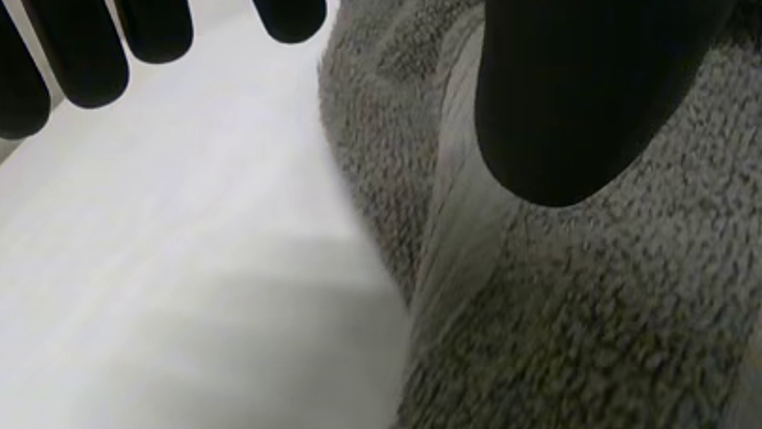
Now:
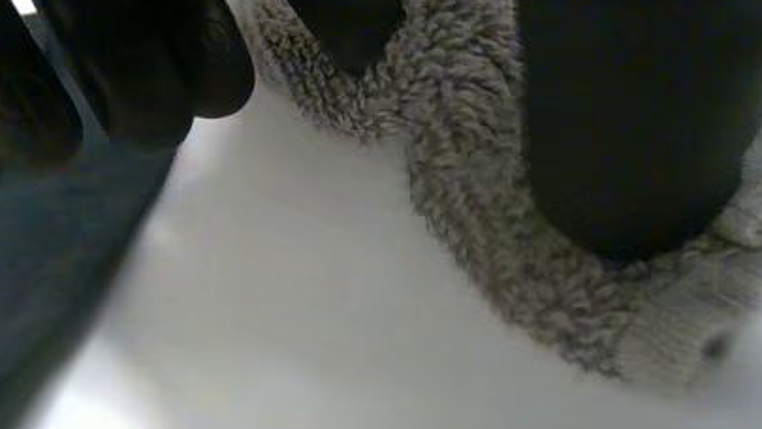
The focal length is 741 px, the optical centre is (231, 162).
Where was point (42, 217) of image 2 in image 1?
out of view
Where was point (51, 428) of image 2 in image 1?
out of view
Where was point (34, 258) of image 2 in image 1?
out of view
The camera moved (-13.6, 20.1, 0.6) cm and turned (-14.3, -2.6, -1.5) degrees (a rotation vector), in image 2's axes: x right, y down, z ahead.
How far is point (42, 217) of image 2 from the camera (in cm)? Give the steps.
Match in image 1: out of view, so can't triangulate
Depth ≈ 19.6 cm
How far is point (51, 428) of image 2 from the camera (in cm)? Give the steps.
Match in image 1: out of view, so can't triangulate
Depth ≈ 14.1 cm
